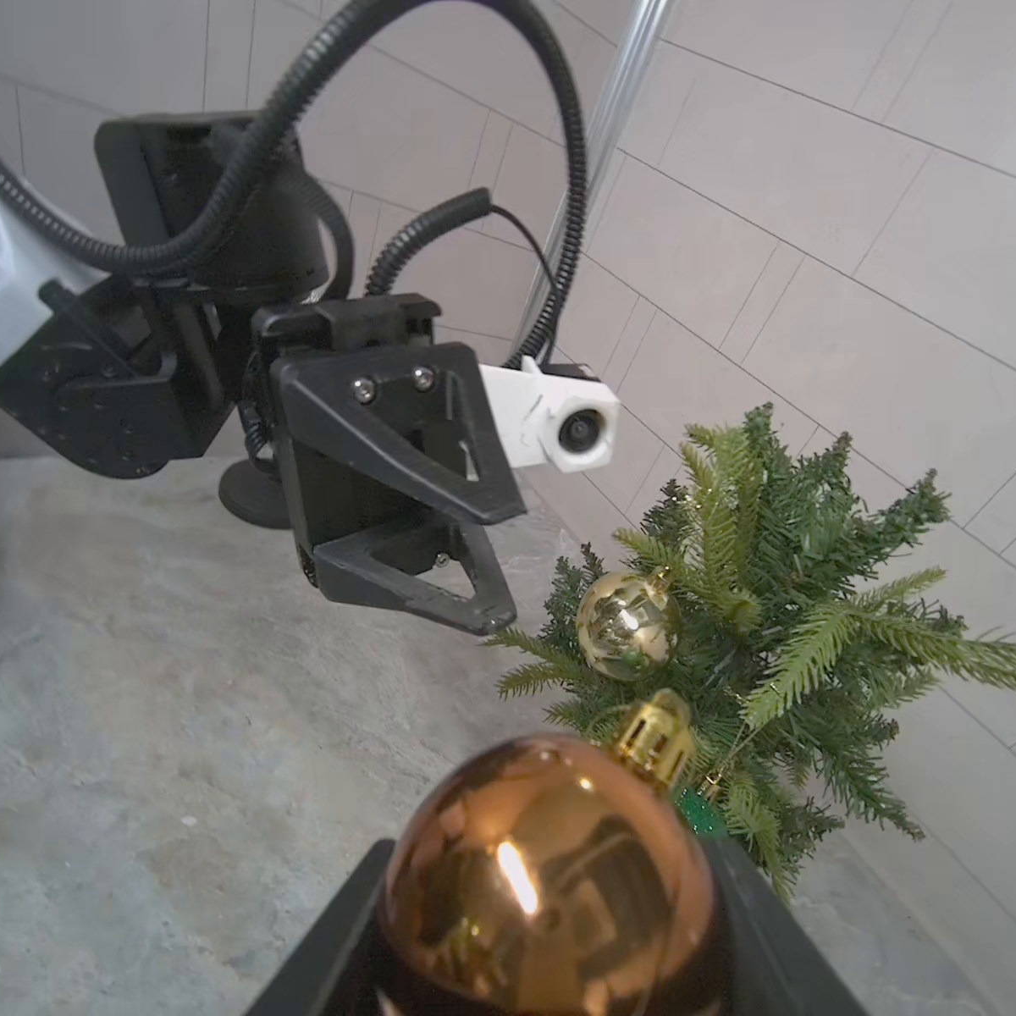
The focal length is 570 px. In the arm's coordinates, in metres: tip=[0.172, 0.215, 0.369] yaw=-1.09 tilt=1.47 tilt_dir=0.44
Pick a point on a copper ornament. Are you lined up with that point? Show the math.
Copper ornament: pixel (544, 880)
Spot straight below the gripper: (551, 864)
Offset right in the picture ≈ -0.010 m
Offset up in the picture ≈ -0.015 m
Picture right, in the arm's axes = (cos(yaw), sin(yaw)) = (cos(-1.09), sin(-1.09)) = (0.462, -0.887)
Picture up, in the arm's axes = (-sin(yaw), cos(yaw)) = (0.887, 0.462)
Move = offset right × picture right + offset up × picture up = -0.010 × (0.462, -0.887) + (-0.015) × (0.887, 0.462) = (-0.018, 0.002) m
Target = tip + move = (0.172, 0.215) + (-0.018, 0.002) = (0.154, 0.217) m
Distance to move = √((-0.018)² + 0.002²) = 0.018 m
Lined up (within 0.02 m)? 0.018 < 0.02, so yes
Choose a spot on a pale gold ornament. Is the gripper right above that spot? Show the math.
Pale gold ornament: pixel (628, 626)
Spot straight below the gripper: (551, 864)
Offset right in the picture ≈ 0.075 m
Offset up in the picture ≈ 0.173 m
Picture right, in the arm's axes = (cos(yaw), sin(yaw)) = (cos(-1.09), sin(-1.09)) = (0.462, -0.887)
Picture up, in the arm's axes = (-sin(yaw), cos(yaw)) = (0.887, 0.462)
Move = offset right × picture right + offset up × picture up = 0.075 × (0.462, -0.887) + 0.173 × (0.887, 0.462) = (0.188, 0.013) m
Target = tip + move = (0.172, 0.215) + (0.188, 0.013) = (0.360, 0.228) m
Distance to move = √(0.188² + 0.013²) = 0.188 m
Lined up (within 0.02 m)? 0.188 ≥ 0.02, so no
